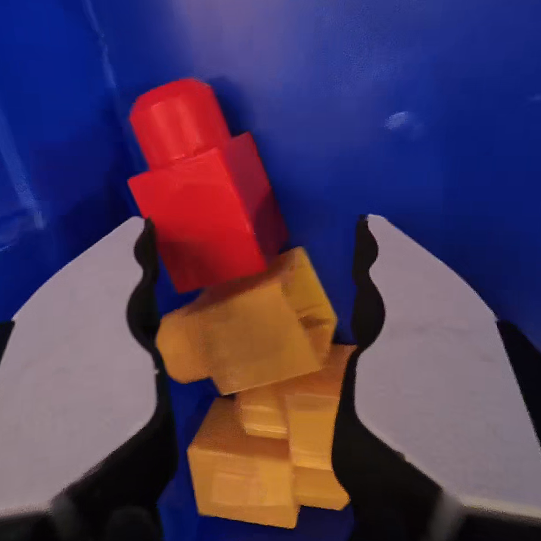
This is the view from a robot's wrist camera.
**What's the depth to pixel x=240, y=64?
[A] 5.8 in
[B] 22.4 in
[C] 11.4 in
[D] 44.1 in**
[A]

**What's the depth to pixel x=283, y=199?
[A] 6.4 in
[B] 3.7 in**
[A]

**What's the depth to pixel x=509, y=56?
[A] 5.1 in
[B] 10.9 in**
[A]

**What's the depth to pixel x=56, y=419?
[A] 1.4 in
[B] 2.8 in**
[B]

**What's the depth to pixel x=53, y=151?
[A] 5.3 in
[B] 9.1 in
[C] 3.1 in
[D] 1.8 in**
[A]

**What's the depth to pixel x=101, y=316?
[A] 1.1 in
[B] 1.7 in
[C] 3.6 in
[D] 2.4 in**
[C]

